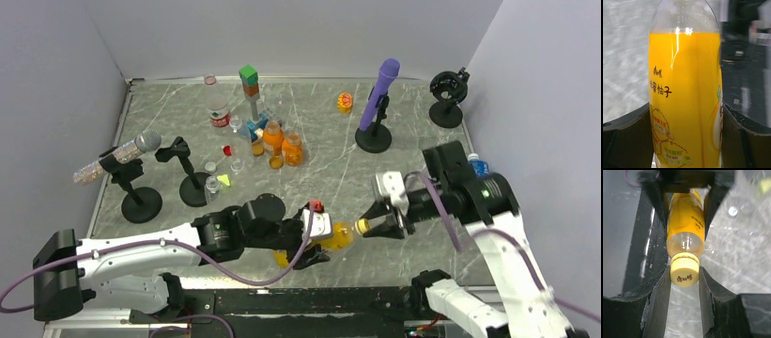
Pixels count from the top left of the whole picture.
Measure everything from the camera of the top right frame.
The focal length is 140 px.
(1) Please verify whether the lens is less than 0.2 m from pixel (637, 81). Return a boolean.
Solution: False
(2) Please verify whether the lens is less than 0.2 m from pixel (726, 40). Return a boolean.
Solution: False
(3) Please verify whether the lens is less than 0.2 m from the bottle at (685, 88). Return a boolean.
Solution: True
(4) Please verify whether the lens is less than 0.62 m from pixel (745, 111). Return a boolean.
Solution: True
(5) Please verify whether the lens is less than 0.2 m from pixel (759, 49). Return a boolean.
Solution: False
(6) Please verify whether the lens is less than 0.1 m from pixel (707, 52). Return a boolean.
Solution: True
